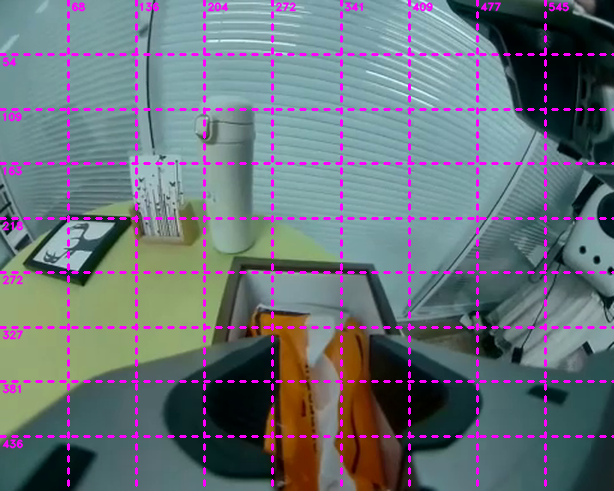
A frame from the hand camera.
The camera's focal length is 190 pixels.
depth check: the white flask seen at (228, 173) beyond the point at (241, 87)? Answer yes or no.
No.
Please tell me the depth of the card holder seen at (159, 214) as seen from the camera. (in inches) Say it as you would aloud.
Ten inches.
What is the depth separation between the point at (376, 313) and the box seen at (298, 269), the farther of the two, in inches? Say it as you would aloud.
One inch.
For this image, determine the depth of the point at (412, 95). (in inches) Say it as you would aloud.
Thirteen inches.
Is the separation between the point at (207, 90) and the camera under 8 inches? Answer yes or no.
No.
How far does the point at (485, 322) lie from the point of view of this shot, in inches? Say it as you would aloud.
Thirty-eight inches.
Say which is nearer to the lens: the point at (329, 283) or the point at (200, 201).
The point at (329, 283).
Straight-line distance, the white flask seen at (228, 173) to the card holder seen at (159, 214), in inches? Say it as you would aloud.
Six inches.
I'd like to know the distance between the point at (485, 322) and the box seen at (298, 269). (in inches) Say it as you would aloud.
Sixty-one inches.
